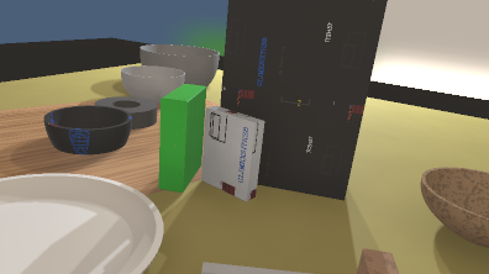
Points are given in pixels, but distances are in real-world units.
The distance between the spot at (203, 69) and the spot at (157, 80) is 12cm.
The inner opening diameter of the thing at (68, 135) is 7cm.
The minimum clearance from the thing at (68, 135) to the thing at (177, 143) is 6cm.
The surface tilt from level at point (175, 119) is 90°.
